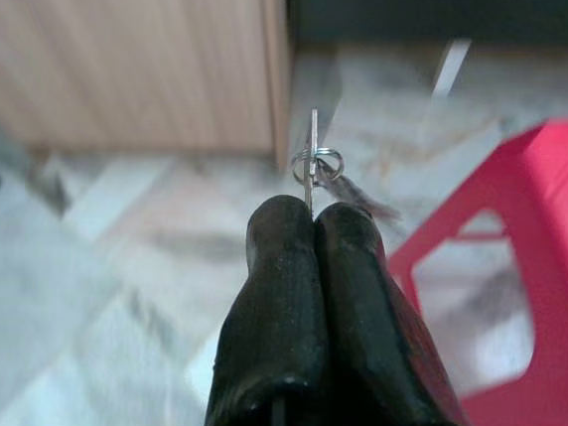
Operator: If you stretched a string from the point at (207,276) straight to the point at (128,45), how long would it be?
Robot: 42.2 cm.
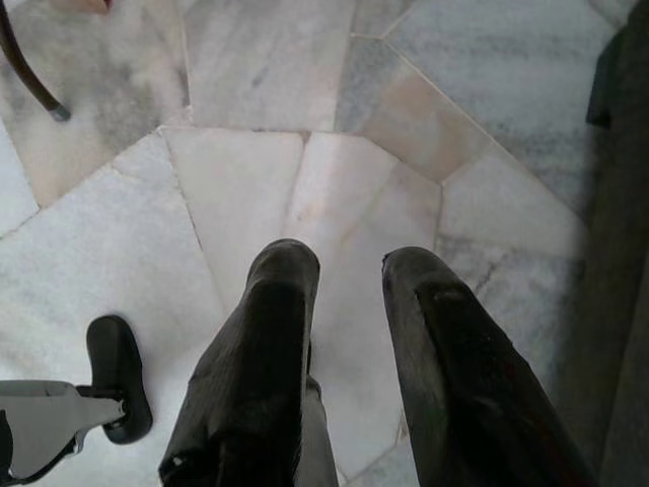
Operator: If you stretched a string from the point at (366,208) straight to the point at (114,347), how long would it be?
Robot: 43.5 cm.
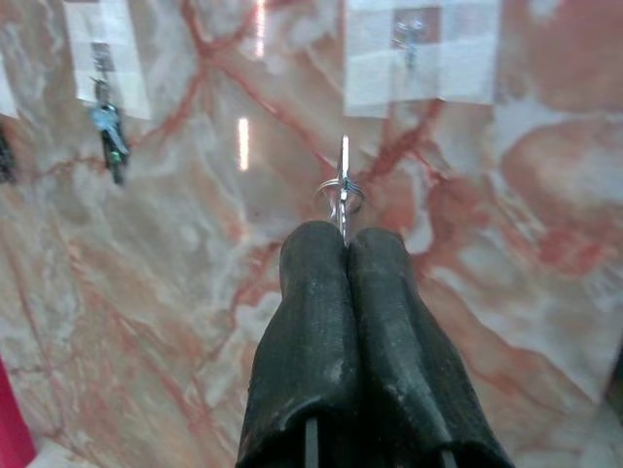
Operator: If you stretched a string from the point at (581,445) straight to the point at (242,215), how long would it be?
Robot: 33.4 cm.
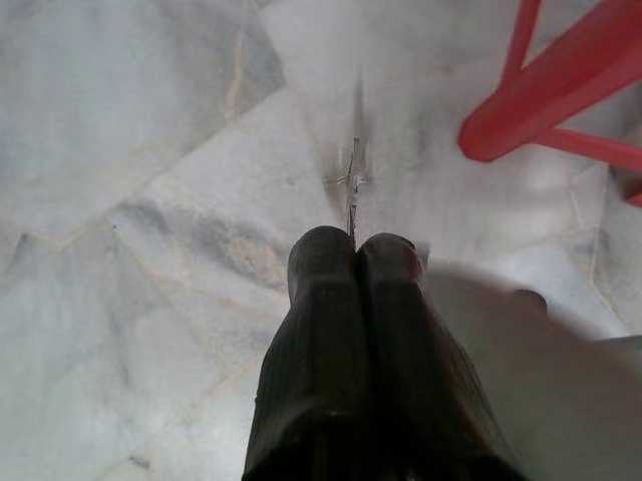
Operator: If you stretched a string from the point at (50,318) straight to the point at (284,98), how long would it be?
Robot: 49.6 cm.
